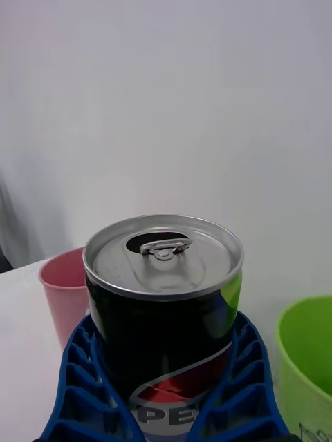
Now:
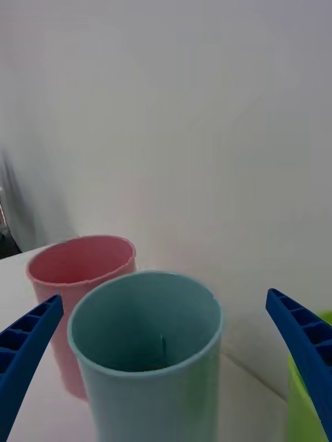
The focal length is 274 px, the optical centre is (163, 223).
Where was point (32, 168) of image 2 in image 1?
[26, 186]
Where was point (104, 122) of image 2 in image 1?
[100, 140]
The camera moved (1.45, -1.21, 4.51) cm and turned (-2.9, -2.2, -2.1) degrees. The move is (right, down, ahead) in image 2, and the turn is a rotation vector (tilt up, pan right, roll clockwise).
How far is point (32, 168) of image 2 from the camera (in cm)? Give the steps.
Match in image 1: (26, 186)
Lens distortion: small
Corrected for the turn = (26, 186) rotated by (2.9, 2.2, 2.1) degrees = (39, 168)
Parallax in x = 39 − 32 = 7 px, too small to triangulate
Estimated depth ≈ 125.3 cm
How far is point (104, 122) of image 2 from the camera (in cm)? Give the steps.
Match in image 1: (100, 140)
Lens distortion: small
Corrected for the turn = (100, 140) rotated by (2.9, 2.2, 2.1) degrees = (113, 123)
Parallax in x = 113 − 104 = 9 px, too small to triangulate
Estimated depth ≈ 63.2 cm
